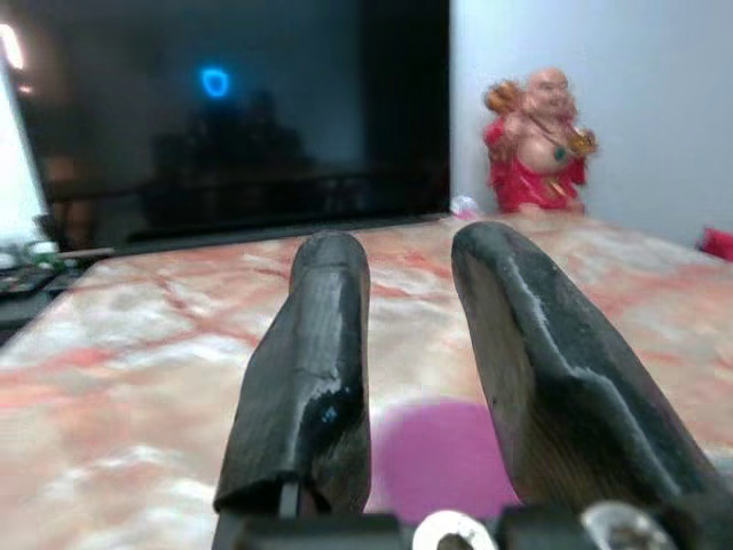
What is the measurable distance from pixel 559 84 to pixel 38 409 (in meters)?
1.280

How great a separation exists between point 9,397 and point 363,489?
17.03 inches

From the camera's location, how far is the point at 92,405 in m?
0.368

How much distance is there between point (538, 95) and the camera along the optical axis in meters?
1.217

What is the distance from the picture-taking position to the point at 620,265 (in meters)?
0.610

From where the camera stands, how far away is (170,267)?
729 mm

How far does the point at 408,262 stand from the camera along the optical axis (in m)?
0.670

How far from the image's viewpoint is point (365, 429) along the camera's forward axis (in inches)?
3.04

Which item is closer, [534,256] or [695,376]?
[534,256]

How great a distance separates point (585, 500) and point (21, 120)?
1.327 meters

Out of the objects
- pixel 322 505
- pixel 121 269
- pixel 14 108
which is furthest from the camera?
pixel 14 108

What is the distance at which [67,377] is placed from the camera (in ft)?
1.346

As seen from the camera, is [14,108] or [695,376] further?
[14,108]

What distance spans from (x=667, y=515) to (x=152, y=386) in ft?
1.306

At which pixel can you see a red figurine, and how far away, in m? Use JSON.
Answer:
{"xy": [537, 143], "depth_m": 1.200}

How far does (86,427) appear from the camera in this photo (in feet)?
1.119

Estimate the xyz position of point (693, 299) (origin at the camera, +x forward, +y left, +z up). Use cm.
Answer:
(49.7, -35.0, -3.0)

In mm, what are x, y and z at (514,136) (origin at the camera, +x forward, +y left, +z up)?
(1225, -389, 356)
